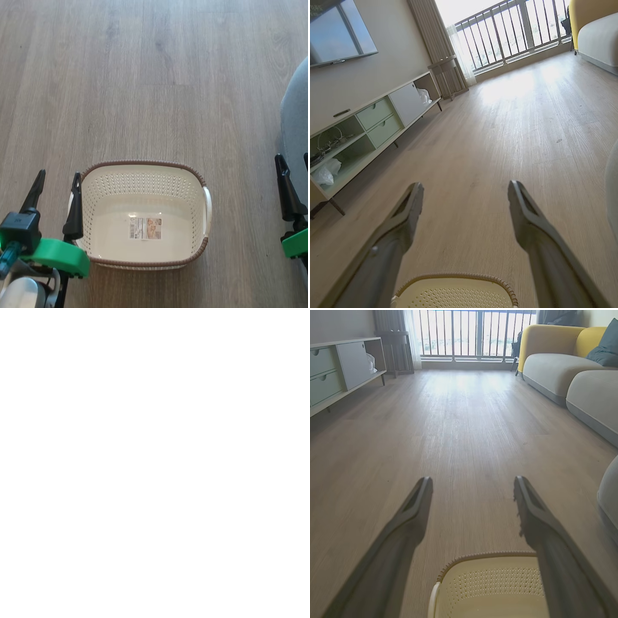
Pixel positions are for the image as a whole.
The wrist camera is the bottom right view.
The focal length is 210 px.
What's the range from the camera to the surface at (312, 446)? Approx. 121.2 cm
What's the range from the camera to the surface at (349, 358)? Approx. 154.7 cm
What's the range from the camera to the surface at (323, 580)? Approx. 59.1 cm
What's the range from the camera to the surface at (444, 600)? Approx. 43.5 cm
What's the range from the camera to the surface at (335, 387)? Approx. 143.2 cm
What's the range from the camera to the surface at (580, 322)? Approx. 258.7 cm
